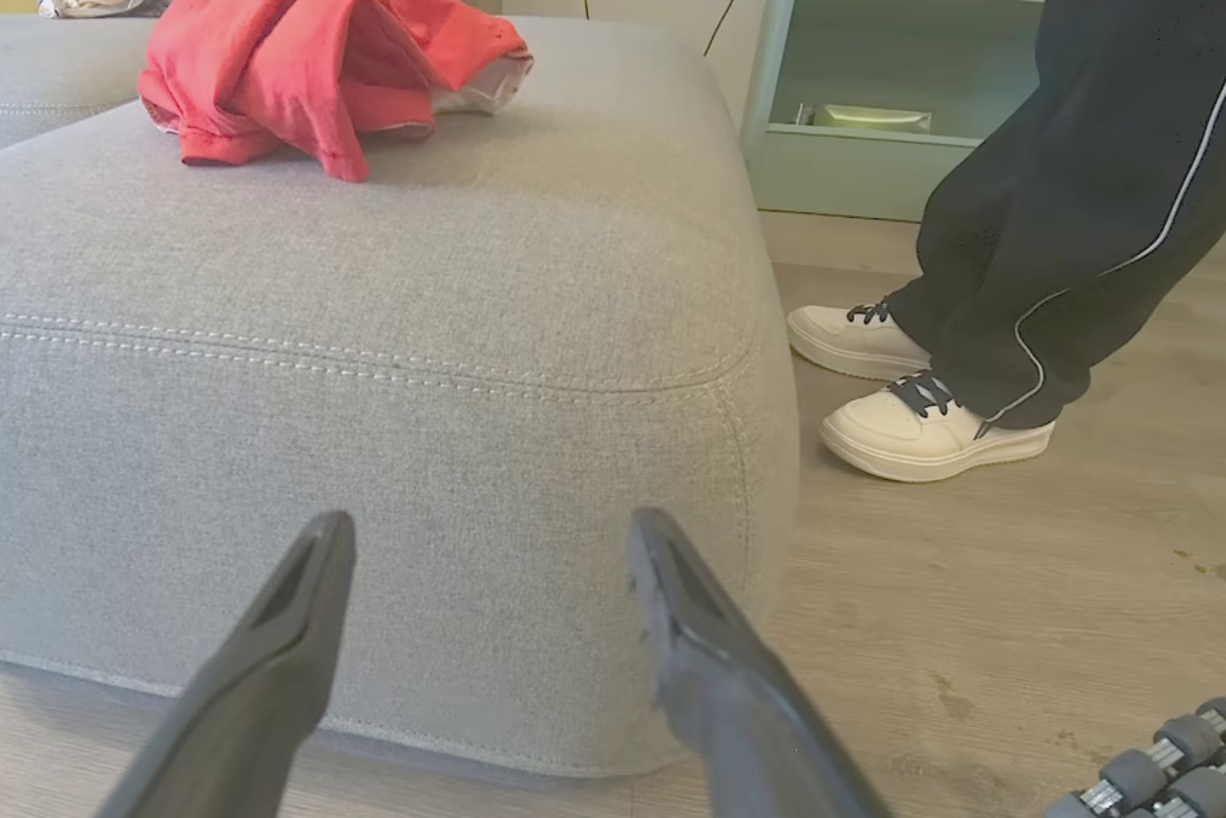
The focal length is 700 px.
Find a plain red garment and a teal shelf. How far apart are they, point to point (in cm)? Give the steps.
Plain red garment: at (316, 53), depth: about 31.1 cm
Teal shelf: at (859, 97), depth: about 151.9 cm
Difference in the image plane: about 104.4 cm
Depth difference = 151.9 - 31.1 = 120.8 cm
Straight-line distance = sqrt(difference in the image plane^2 + depth difference^2) = sqrt(104.4^2 + 120.8^2) = 159.7 cm
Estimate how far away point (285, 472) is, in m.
0.292
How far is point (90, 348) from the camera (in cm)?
29.6
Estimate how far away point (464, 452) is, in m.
0.277
